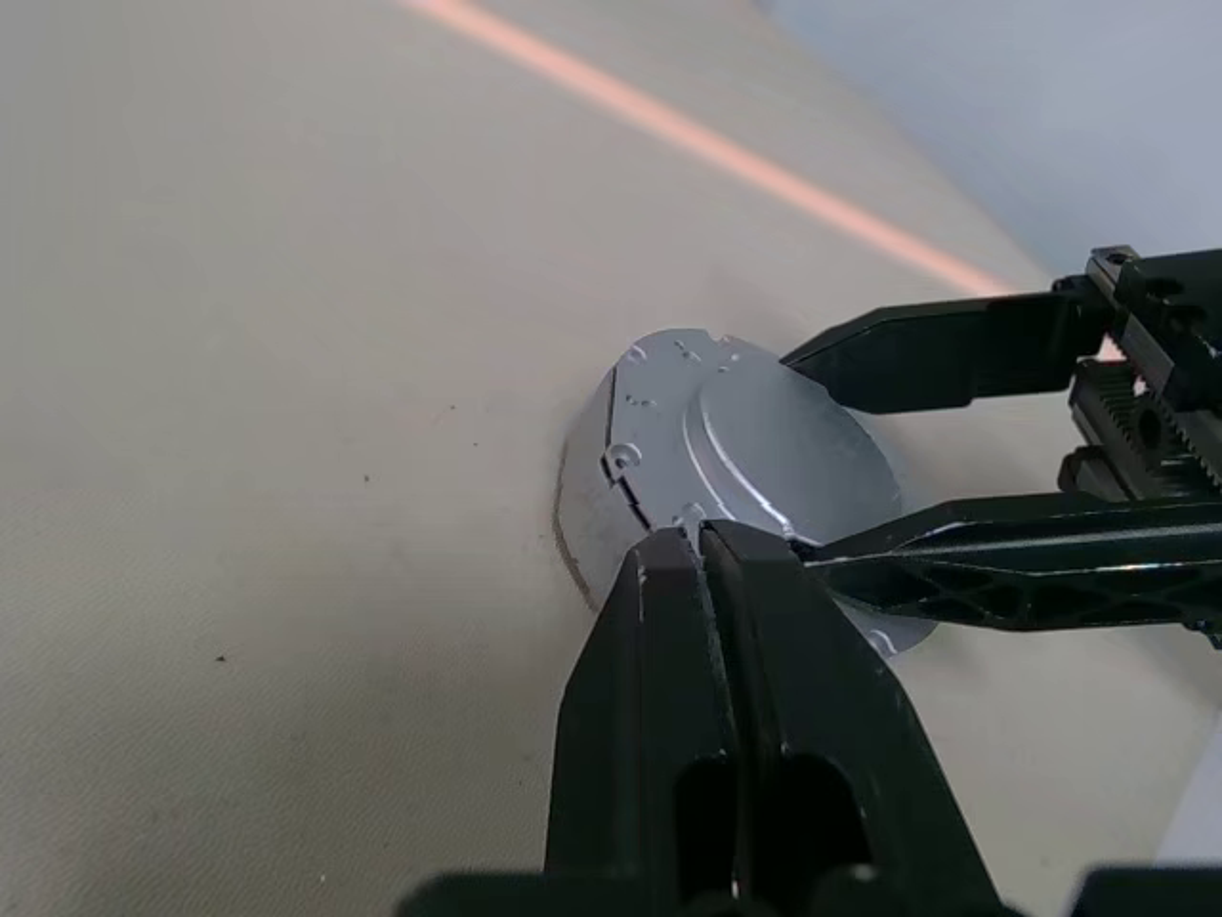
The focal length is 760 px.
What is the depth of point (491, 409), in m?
0.19
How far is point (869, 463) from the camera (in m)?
0.17
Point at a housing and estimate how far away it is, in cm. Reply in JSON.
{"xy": [736, 430], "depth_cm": 16.0}
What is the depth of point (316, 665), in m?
0.13
